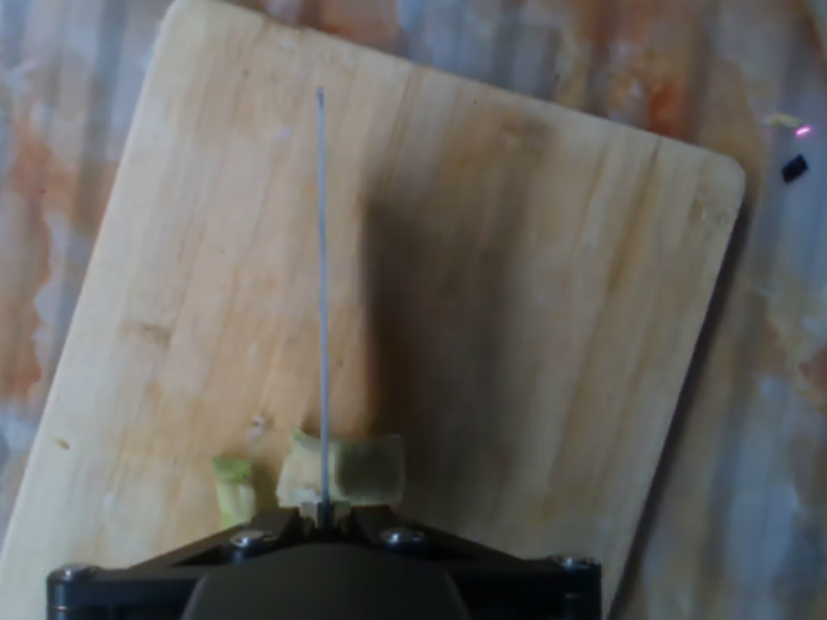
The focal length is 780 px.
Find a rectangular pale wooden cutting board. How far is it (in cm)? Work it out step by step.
Location: (531, 221)
Edges: (79, 302), (651, 476)
Span in pixels = √((651 − 79)² + (476 − 302)²) = 598 px
Real span ≈ 23.4 cm
Depth = focal length × real span / span in pixels = 780 × 23.4 / 598 = 30.5 cm
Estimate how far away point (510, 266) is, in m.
0.31
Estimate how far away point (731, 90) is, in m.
0.32
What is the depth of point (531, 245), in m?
0.30
